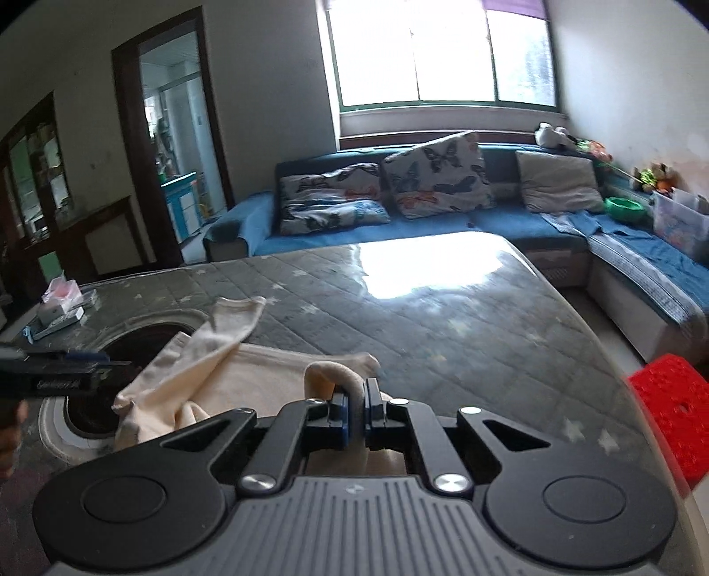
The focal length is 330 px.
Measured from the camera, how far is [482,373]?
298mm

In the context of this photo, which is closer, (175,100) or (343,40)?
(343,40)

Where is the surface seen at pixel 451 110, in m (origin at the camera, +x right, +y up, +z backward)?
(0.765, 1.565, -2.208)

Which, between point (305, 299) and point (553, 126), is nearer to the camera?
point (305, 299)

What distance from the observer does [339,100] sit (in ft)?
7.673

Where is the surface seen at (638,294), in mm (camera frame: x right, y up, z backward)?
(1157, 55, -977)

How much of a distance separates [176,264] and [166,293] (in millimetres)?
2268

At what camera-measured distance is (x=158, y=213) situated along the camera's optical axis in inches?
89.41

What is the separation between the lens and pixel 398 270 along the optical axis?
508mm

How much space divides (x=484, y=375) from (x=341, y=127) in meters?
2.541

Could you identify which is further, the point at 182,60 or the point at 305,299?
the point at 182,60

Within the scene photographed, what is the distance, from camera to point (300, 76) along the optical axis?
5.448 ft

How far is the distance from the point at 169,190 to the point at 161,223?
0.537 meters

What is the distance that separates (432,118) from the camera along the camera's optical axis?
88.80 inches

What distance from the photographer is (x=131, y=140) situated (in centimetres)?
183.3

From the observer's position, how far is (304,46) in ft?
5.072

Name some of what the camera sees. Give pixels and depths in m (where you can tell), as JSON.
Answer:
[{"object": "red plastic stool", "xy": [672, 412]}, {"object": "dark wooden doorway", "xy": [169, 146], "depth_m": 3.195}]

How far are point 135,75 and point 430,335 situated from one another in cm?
289.2
